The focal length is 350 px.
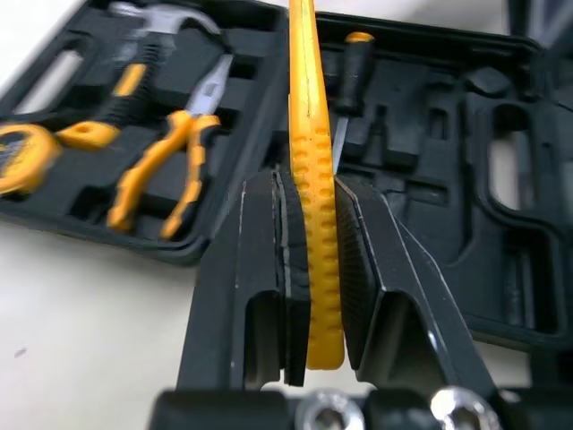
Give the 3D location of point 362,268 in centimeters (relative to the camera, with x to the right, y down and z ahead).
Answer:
(1.3, 1.0, 6.2)

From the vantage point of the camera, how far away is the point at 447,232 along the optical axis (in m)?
0.217

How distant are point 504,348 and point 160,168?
0.238 m

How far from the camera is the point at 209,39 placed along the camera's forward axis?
11.46 inches

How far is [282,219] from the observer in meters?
0.068

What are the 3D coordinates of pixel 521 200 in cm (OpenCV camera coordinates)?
(15.3, -0.9, 22.8)

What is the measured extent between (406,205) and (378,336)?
18.1 cm

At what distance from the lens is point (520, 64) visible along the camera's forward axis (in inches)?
11.51

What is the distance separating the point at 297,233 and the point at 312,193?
0.019 metres

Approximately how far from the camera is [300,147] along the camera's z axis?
88 millimetres

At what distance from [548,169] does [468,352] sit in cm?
24.0

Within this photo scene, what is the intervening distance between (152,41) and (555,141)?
0.313 m

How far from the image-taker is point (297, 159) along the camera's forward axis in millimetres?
87

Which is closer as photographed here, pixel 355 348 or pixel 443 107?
pixel 355 348

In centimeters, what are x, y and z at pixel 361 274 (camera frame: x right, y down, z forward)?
(1.3, 1.1, 6.3)

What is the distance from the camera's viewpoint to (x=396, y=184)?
0.237 metres

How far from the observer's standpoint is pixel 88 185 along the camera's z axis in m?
0.223

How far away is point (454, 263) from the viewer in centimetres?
20.6

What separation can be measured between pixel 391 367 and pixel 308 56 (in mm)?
86

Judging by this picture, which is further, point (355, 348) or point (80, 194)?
point (80, 194)

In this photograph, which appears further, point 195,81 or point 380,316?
point 195,81
